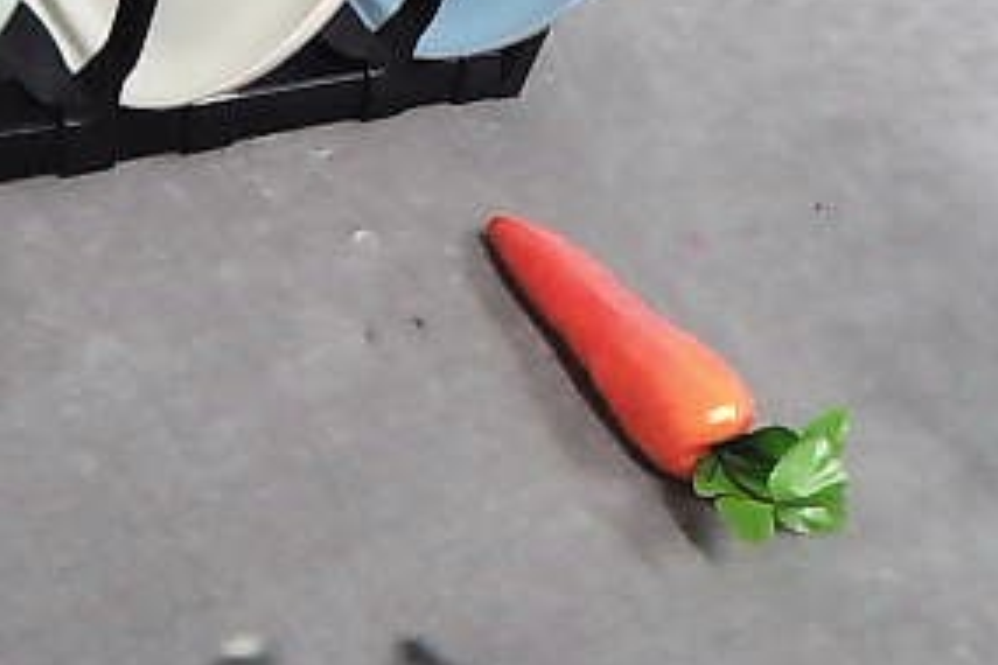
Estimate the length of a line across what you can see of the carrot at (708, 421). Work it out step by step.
Actual span ≈ 13.4 cm
Edges: (534, 313), (846, 507)
Span in the image = √((846 − 534)² + (507 − 313)²) = 367 px
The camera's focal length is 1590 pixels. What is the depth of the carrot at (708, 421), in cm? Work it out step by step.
Depth = focal length × actual span ÷ span in the image = 1590 × 13.4 ÷ 367 = 58.1 cm
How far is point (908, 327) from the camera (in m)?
0.685
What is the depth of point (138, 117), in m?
0.585
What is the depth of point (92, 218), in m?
0.571
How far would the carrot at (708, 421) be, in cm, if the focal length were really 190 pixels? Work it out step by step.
Depth = focal length × actual span ÷ span in the image = 190 × 13.4 ÷ 367 = 6.9 cm
